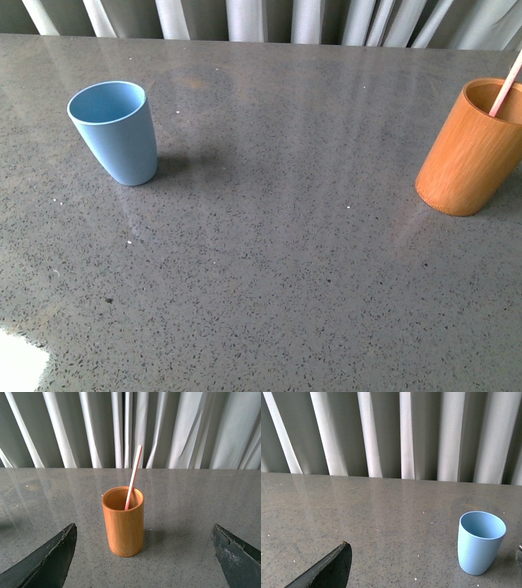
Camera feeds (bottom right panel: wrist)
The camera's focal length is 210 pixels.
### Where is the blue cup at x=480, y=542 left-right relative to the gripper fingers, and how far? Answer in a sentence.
It comes to 3.9 in right.

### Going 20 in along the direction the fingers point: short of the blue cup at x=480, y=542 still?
no

